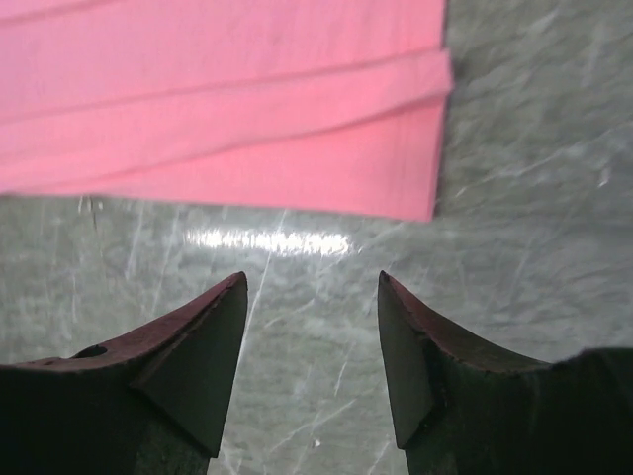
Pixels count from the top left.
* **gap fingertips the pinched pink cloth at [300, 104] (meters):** 0.127
